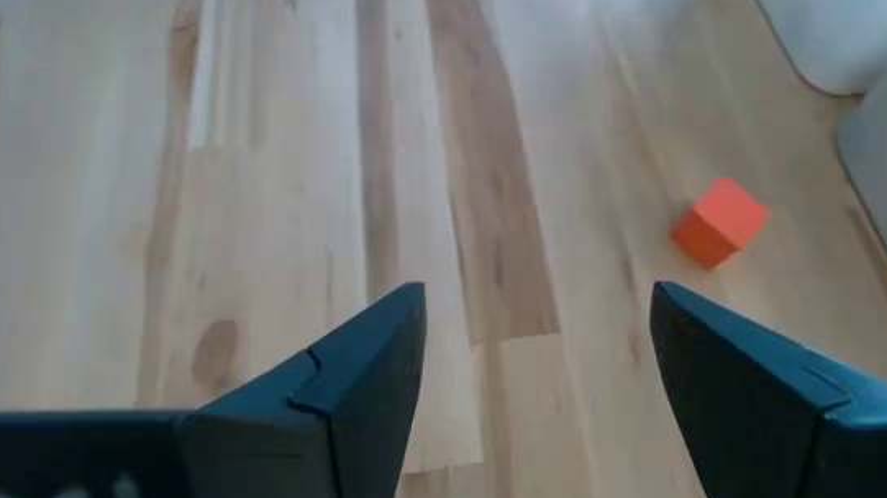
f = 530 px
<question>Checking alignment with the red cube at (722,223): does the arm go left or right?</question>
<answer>Right, judging by the image.</answer>
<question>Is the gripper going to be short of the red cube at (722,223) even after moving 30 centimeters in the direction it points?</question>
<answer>no</answer>
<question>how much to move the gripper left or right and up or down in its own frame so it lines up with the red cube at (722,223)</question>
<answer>The gripper should go 9.8 centimeters right and 3.8 centimeters down.</answer>
